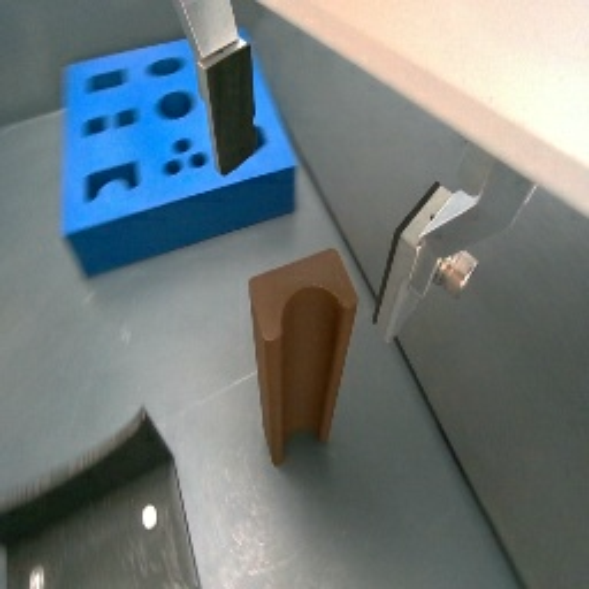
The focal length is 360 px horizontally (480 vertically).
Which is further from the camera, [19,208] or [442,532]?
[19,208]

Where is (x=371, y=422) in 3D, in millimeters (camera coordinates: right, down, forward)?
(71, 81, 301)

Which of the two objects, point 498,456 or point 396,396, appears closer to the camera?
point 498,456

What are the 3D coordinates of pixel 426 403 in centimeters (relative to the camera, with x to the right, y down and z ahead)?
(12.0, 7.1, 30.8)

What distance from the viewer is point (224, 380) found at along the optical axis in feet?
1.041

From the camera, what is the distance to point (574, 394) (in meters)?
0.235

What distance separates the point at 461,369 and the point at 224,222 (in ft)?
0.817

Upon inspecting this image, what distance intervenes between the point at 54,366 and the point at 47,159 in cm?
23.5

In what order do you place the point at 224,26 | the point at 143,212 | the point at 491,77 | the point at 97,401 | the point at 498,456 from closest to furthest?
the point at 491,77 < the point at 224,26 < the point at 498,456 < the point at 97,401 < the point at 143,212

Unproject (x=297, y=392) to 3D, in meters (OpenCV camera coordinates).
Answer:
(0.007, 0.051, 0.249)

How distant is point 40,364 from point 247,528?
21.8 centimetres

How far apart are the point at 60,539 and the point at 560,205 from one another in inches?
15.65

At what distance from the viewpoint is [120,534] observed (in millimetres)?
256

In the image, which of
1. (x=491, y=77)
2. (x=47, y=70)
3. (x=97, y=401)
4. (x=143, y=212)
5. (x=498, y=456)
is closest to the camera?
(x=491, y=77)

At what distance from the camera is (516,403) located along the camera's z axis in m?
0.257

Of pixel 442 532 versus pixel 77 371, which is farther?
pixel 77 371

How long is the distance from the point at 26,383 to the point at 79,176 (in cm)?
15.6

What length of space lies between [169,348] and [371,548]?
211mm

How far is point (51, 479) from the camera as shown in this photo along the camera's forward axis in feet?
0.738

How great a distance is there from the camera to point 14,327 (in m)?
0.339

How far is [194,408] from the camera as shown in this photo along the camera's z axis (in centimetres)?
30.5

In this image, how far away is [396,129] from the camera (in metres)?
0.351

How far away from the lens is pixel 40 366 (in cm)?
32.1
